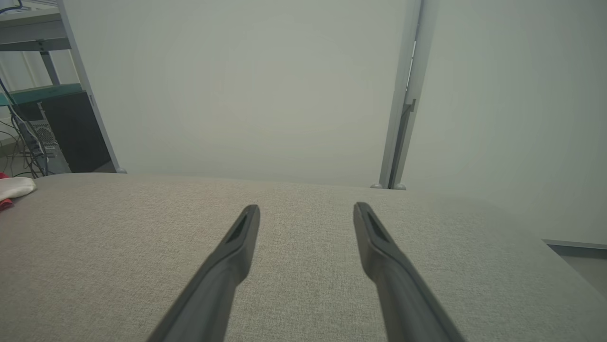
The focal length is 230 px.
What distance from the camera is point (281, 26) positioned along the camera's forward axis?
59.5 cm

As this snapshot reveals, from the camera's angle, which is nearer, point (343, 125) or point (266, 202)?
point (266, 202)

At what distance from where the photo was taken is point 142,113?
2.410 feet

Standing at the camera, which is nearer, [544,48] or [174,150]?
[544,48]

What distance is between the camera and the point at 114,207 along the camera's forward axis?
38.7cm

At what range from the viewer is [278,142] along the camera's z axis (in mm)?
733

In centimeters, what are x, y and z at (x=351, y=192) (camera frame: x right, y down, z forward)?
(9.2, 0.3, 44.6)

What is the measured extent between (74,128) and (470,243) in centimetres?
178.0

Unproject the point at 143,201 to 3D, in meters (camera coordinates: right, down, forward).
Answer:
(-0.280, 0.018, 0.405)

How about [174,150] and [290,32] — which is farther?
[174,150]

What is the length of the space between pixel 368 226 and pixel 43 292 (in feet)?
1.154

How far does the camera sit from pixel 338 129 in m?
0.696

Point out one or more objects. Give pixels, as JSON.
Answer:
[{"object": "garment", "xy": [12, 189]}]

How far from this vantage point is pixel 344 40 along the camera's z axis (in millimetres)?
597

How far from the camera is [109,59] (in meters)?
0.667

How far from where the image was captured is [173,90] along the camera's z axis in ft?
2.274

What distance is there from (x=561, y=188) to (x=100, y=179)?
1281 millimetres

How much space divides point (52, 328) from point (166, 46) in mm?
702
